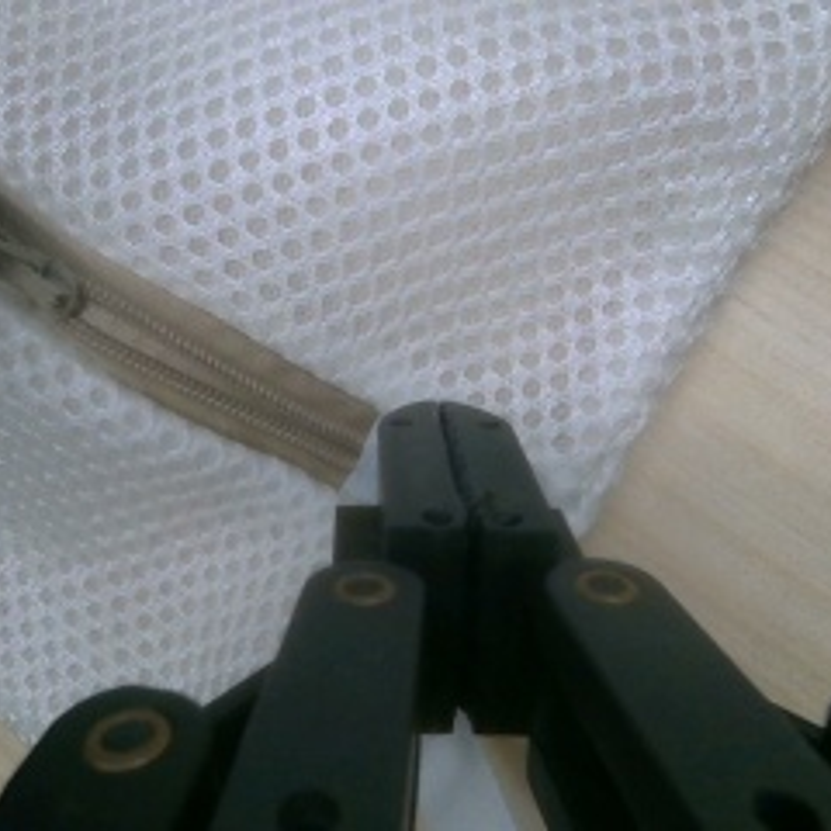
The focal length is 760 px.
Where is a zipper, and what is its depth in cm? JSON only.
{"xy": [167, 351], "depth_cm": 12.0}
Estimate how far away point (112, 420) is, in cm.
12.0
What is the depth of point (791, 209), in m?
0.107
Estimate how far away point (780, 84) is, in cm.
10.3
